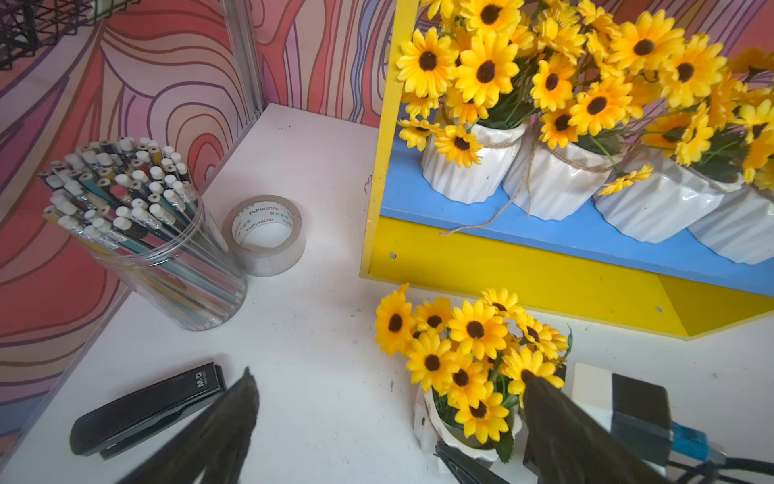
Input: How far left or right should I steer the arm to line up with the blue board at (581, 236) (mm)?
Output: right by 209
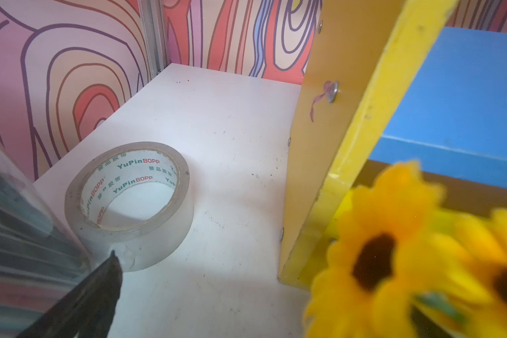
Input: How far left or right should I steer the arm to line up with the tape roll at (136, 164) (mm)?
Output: left by 94
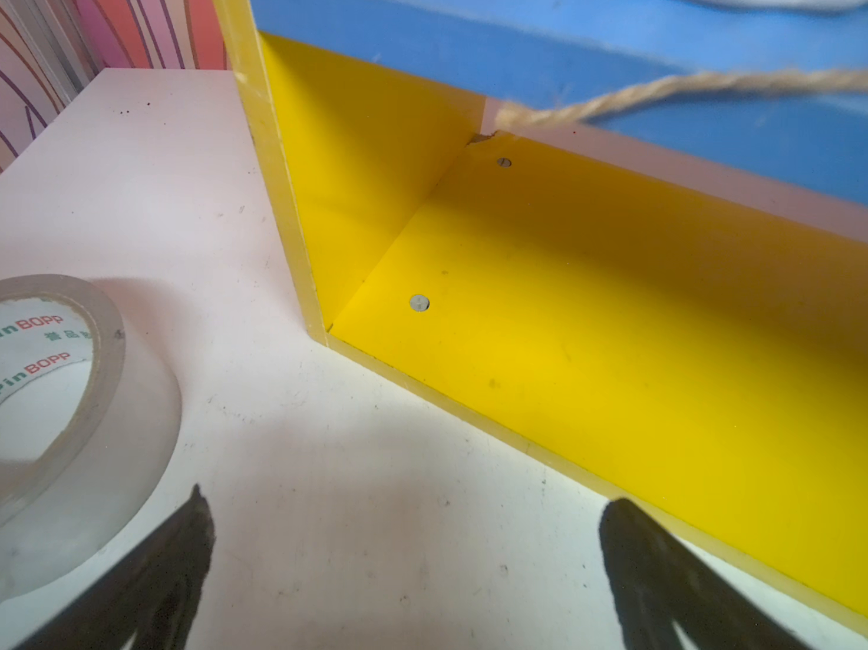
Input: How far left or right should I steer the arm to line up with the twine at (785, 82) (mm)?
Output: right by 55
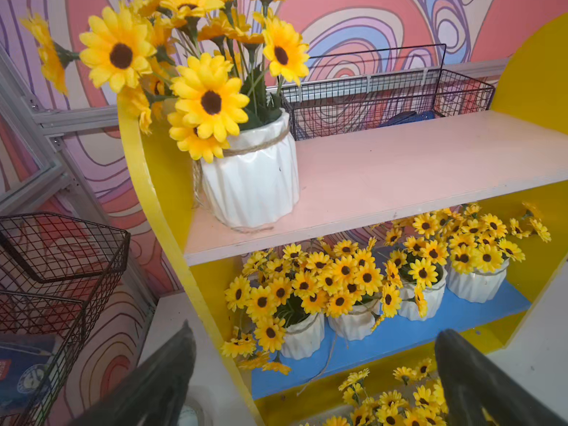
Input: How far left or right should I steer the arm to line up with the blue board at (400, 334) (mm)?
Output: right by 144
